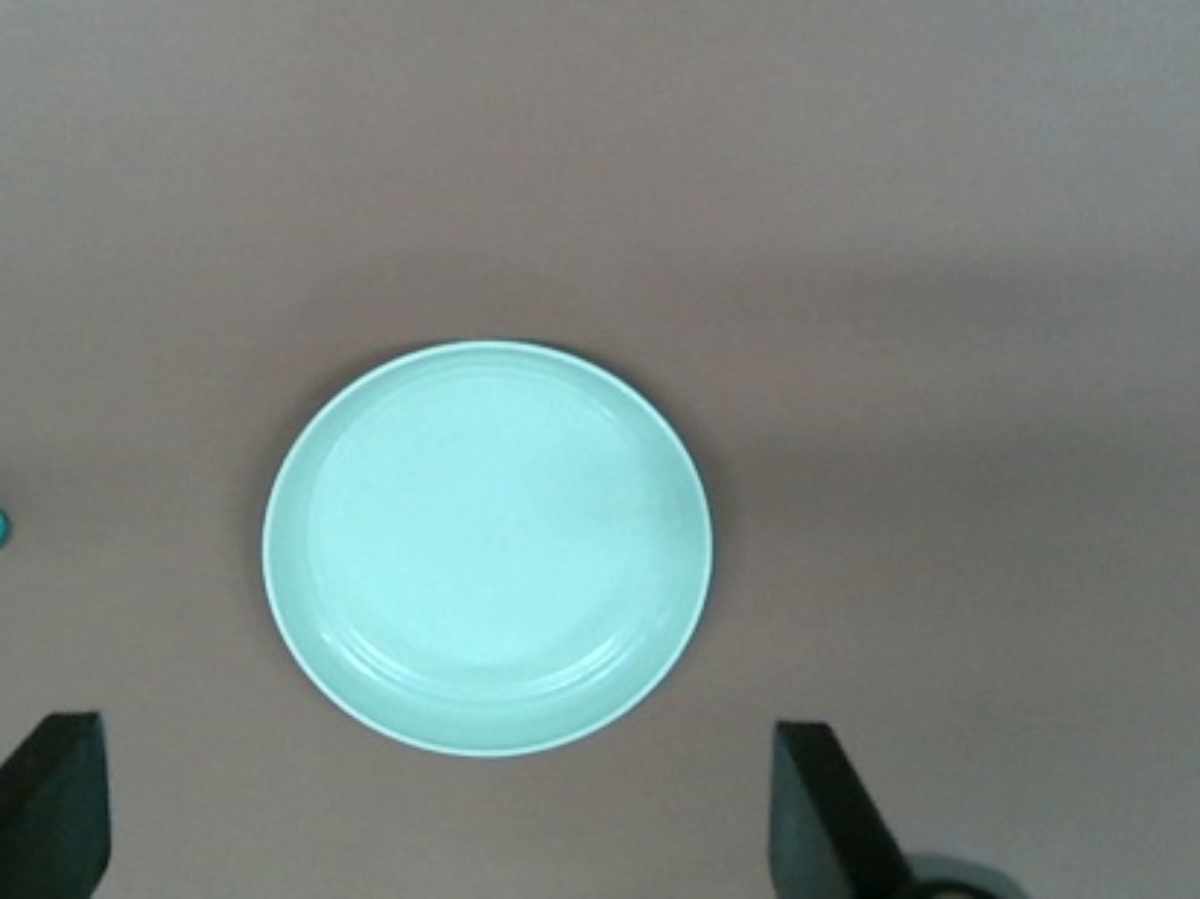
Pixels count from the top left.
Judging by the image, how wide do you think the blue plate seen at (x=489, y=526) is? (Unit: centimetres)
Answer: approximately 19.7 centimetres
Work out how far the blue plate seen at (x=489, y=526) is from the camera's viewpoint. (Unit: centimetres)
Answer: approximately 51.7 centimetres
